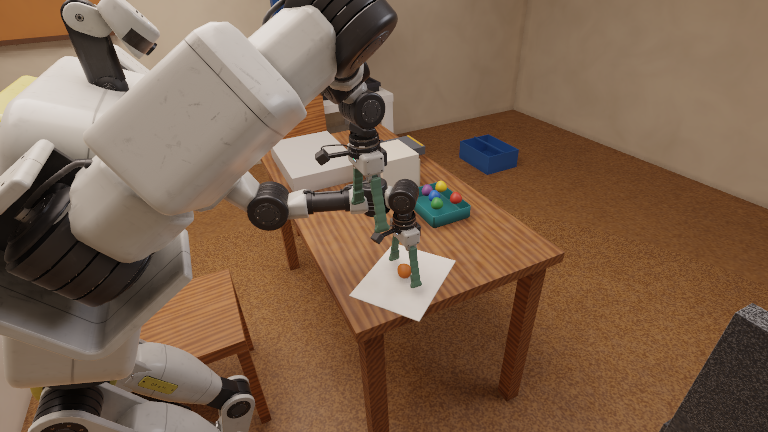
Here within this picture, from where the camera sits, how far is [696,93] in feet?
10.015

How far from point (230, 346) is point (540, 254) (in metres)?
1.084

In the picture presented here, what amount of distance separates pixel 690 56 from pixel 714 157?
784 mm

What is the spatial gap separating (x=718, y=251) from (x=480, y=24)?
9.723 feet

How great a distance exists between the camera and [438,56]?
4.118 meters

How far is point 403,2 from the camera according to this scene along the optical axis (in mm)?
3705

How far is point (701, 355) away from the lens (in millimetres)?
1844

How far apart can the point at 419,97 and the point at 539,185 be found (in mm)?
1666

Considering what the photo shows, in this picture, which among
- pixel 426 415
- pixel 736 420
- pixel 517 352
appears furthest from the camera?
pixel 426 415

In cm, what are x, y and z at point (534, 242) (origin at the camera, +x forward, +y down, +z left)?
(133.0, 8.8, -49.8)

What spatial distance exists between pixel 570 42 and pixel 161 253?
14.327 feet

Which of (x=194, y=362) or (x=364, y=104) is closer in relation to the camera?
(x=364, y=104)

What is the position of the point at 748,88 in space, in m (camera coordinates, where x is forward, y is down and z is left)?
(2.758, -0.875, -2.501)

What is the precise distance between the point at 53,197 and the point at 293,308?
1878 millimetres

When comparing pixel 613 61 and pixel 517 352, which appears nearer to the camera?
pixel 517 352

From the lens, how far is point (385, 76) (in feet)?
13.032

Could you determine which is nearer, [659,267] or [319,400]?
[319,400]

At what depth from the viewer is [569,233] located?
268.5 centimetres

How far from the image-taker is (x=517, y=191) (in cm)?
319.0

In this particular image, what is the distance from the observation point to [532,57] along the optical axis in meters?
4.404

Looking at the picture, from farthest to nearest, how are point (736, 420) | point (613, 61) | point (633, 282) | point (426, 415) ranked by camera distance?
1. point (613, 61)
2. point (633, 282)
3. point (426, 415)
4. point (736, 420)

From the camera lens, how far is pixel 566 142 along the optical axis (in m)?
3.972

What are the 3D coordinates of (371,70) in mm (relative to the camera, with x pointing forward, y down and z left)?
(3881, -1405, 121)
